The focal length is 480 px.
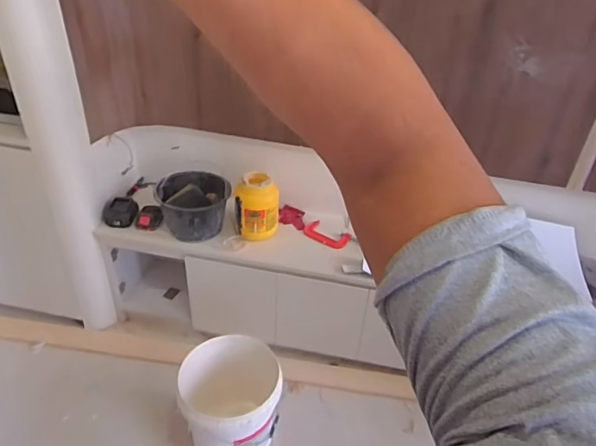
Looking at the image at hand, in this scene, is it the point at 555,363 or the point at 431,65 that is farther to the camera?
the point at 431,65

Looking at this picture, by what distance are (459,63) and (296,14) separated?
4.251 ft

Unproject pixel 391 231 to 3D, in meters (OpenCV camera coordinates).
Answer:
(0.057, 0.005, 0.290)

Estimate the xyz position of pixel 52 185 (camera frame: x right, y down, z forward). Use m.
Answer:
(-0.782, -0.120, 1.588)

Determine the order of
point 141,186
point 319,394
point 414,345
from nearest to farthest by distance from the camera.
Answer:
1. point 414,345
2. point 319,394
3. point 141,186

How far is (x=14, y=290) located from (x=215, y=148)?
1066 mm

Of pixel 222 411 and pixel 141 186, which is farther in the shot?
pixel 141 186

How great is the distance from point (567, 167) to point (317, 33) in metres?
1.526

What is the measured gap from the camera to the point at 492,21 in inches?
52.11

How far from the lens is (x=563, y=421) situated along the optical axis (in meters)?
0.205

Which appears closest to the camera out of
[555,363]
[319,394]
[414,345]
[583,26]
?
[555,363]

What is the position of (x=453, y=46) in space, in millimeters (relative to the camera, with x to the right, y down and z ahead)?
(465, -530, 1403)

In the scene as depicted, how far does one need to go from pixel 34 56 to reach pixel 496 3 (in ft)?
4.248

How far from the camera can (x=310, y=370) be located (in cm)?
175.3

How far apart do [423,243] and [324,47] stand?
0.126 meters

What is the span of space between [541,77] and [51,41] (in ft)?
4.676

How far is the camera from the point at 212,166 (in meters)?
1.744

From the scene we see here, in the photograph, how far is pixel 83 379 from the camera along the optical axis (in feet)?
6.131

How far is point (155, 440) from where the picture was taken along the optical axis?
1.783m

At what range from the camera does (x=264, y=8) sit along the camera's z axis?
281 millimetres

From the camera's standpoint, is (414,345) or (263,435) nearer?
(414,345)

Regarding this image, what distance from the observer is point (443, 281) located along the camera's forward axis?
256 mm

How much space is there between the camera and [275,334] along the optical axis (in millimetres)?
1732
